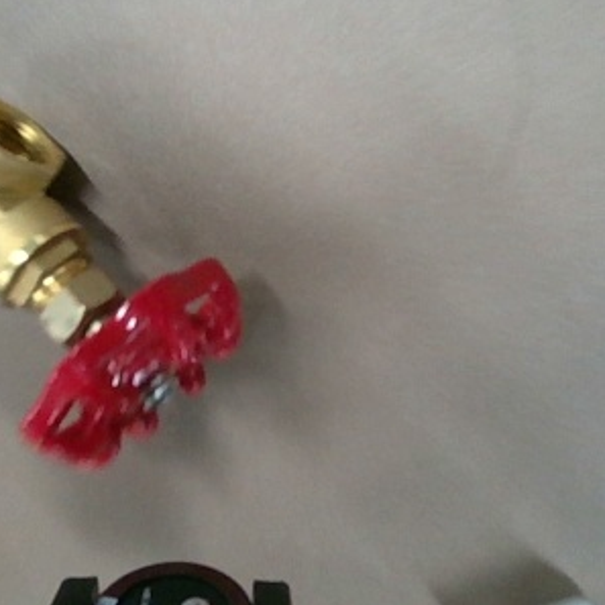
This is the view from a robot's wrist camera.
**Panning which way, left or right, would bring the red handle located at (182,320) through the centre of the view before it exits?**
left

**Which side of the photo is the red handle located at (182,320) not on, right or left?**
right

